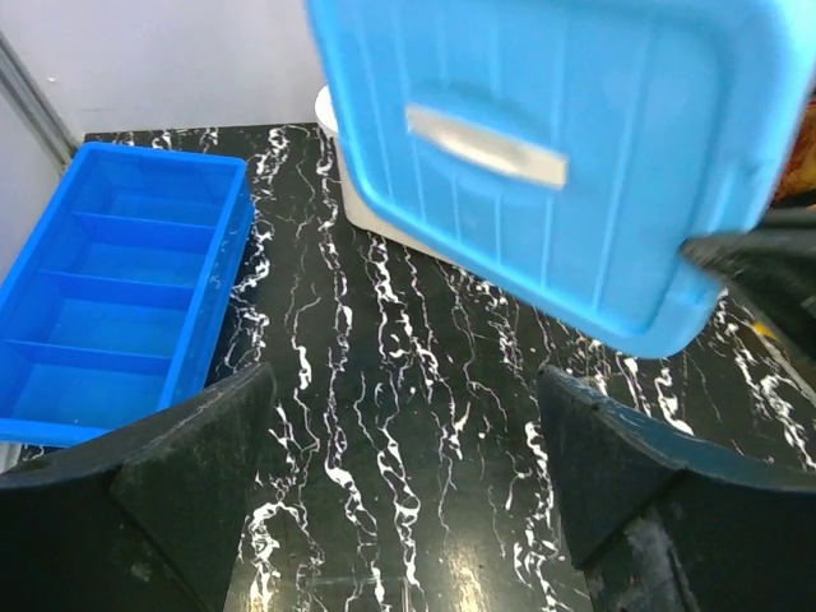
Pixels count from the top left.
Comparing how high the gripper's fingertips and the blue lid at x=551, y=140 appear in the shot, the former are lower.
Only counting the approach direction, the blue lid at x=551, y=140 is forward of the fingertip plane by 17.0 centimeters.
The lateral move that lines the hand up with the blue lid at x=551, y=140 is 8.0 centimeters to the right.
